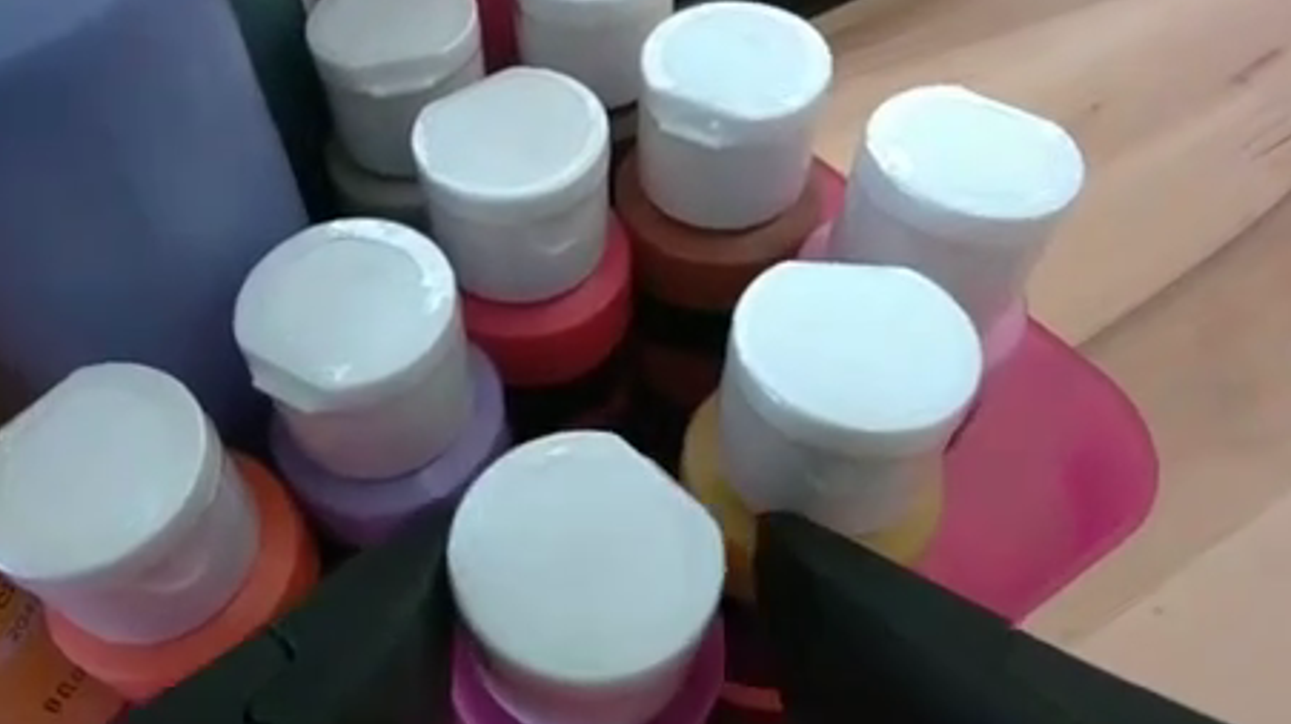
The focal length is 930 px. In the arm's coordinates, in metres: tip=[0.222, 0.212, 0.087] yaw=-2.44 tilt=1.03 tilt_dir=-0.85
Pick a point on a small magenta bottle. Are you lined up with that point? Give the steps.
Small magenta bottle: pixel (582, 696)
Spot straight below the gripper: (612, 547)
Gap right in the image ~ -0.004 m
Gap up in the image ~ -0.022 m
Image right, in the arm's axes = (cos(yaw), sin(yaw)) = (cos(-2.44), sin(-2.44)) = (-0.764, -0.645)
Image up, in the arm's axes = (-sin(yaw), cos(yaw)) = (0.645, -0.764)
Move = gap right * image right + gap up * image up = -0.004 * (-0.764, -0.645) + (-0.022) * (0.645, -0.764) = (-0.011, 0.019) m
Goal = tip + move = (0.222, 0.212) + (-0.011, 0.019) = (0.211, 0.231) m
Length of the move = sqrt((-0.011)**2 + 0.019**2) = 0.022 m
Lined up (within 0.02 m)? 0.022 >= 0.02, so no
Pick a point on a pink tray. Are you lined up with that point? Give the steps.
Pink tray: pixel (1069, 470)
Spot straight below the gripper: (612, 547)
Gap right in the image ~ 0.070 m
Gap up in the image ~ 0.022 m
Image right, in the arm's axes = (cos(yaw), sin(yaw)) = (cos(-2.44), sin(-2.44)) = (-0.764, -0.645)
Image up, in the arm's axes = (-sin(yaw), cos(yaw)) = (0.645, -0.764)
Move = gap right * image right + gap up * image up = 0.070 * (-0.764, -0.645) + 0.022 * (0.645, -0.764) = (-0.039, -0.062) m
Goal = tip + move = (0.222, 0.212) + (-0.039, -0.062) = (0.183, 0.150) m
Length of the move = sqrt((-0.039)**2 + (-0.062)**2) = 0.073 m
Lined up (within 0.02 m)? 0.073 >= 0.02, so no
